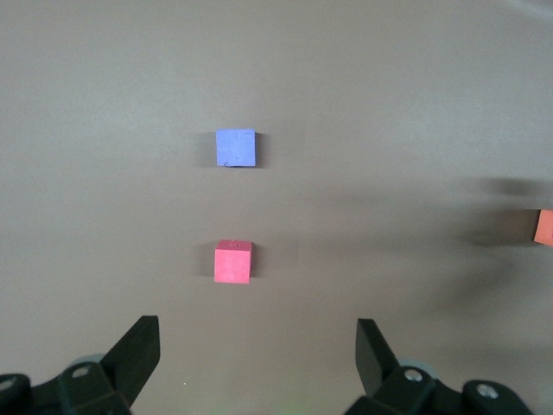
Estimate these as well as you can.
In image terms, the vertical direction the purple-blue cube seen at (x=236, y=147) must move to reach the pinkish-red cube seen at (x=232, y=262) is down.
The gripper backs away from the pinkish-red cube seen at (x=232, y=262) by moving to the right.
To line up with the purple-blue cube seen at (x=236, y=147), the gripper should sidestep left.
